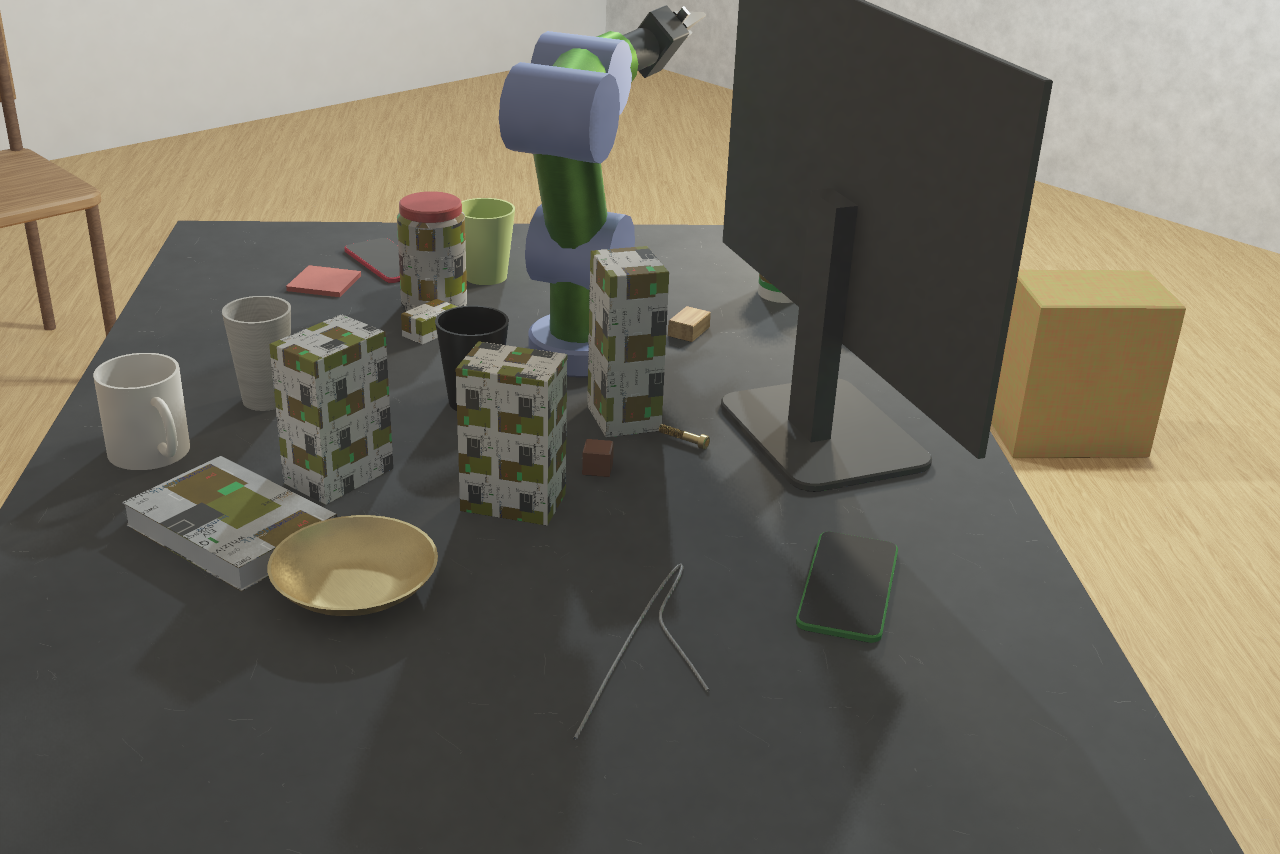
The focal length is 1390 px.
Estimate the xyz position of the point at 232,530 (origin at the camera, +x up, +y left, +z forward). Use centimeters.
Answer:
(-9.7, 38.1, 129.7)

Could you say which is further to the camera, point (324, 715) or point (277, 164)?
point (277, 164)

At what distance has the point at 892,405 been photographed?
1624mm

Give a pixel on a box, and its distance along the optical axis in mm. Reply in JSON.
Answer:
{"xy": [627, 340], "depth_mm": 1481}

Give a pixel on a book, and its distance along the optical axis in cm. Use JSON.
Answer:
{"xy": [222, 519], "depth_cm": 131.3}

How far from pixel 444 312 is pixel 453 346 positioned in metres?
0.058

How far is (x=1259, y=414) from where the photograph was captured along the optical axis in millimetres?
3288

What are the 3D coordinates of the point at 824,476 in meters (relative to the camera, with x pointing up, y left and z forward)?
(-0.052, -0.194, 1.456)

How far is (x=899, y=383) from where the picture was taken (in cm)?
137.6

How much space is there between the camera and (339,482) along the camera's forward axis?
1396 millimetres

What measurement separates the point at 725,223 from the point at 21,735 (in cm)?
98.7

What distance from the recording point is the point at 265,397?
1548mm

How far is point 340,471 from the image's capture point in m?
1.392

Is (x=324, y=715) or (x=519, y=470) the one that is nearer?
(x=324, y=715)

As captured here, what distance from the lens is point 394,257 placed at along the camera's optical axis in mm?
1945

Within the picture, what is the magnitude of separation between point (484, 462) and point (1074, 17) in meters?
3.736

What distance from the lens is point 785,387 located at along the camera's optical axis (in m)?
1.633

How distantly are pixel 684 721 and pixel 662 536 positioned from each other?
0.891 feet

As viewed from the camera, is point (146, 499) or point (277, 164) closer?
point (146, 499)
